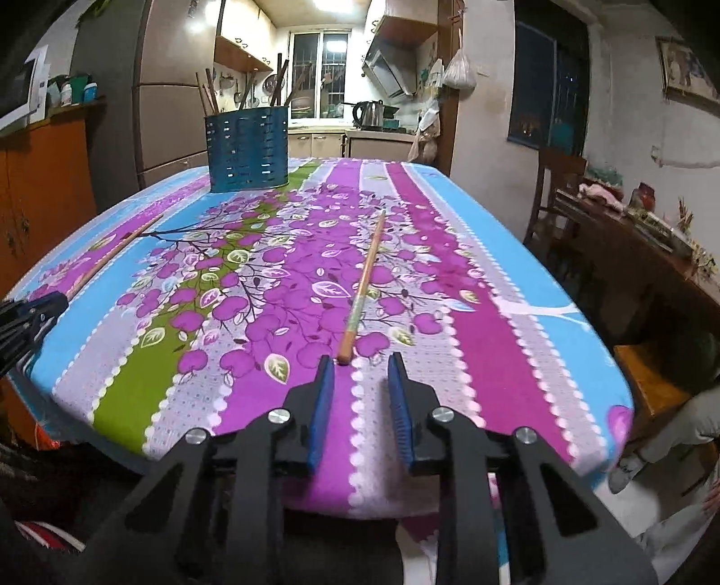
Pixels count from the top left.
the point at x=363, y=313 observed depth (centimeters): 17.5
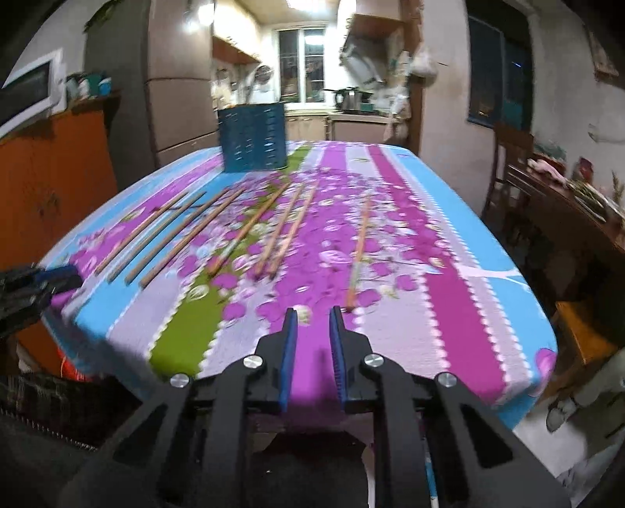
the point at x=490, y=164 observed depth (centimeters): 138.7
